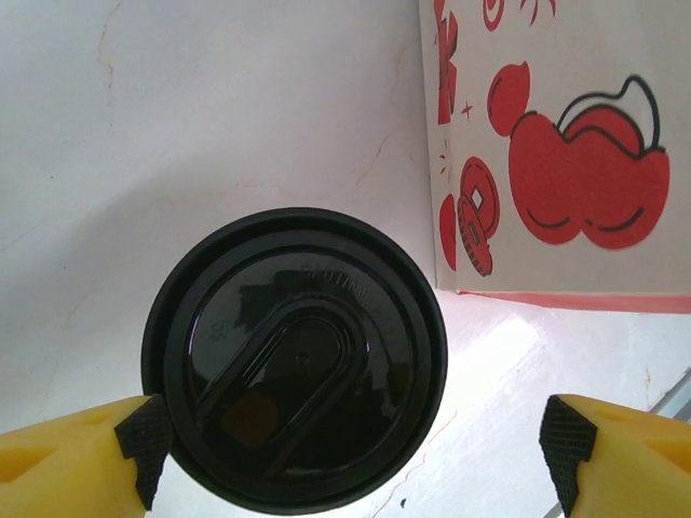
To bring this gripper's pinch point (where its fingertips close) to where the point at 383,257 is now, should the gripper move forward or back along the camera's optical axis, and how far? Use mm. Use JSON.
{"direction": "forward", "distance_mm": 29}

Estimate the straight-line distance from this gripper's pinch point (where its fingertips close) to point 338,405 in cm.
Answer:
2.2

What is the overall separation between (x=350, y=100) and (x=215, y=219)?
0.340 feet

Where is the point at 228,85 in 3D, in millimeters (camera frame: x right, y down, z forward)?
(-67, -98, 239)

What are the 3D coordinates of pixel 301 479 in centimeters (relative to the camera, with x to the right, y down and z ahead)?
(-1.2, 5.9, 11.2)

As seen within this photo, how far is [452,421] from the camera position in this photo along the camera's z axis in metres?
0.237

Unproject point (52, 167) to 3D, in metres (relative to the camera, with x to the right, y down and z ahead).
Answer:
(-0.155, -0.048, 0.221)

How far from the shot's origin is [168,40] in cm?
23.7

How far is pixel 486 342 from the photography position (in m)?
0.244

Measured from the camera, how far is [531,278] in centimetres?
14.2

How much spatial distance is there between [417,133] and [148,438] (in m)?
0.215

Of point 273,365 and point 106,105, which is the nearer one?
point 273,365

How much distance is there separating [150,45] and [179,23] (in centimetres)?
2.1

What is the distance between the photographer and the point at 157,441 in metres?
0.091

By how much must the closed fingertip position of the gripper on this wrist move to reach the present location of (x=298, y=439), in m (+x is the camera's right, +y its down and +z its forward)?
(-0.014, 0.014, 0.019)

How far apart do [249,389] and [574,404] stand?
0.253 ft

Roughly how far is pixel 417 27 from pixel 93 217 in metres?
0.217

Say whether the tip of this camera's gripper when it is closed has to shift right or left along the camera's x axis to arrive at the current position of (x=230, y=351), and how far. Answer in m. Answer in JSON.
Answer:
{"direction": "left", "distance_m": 0.032}

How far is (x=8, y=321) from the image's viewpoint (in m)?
0.211

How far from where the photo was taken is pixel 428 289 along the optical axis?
12.3 cm

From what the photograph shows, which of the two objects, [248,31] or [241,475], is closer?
[241,475]

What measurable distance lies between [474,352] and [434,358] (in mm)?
132

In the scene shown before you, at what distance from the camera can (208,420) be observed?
4.37 inches

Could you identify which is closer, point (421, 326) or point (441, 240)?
point (421, 326)

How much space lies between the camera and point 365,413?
0.380ft
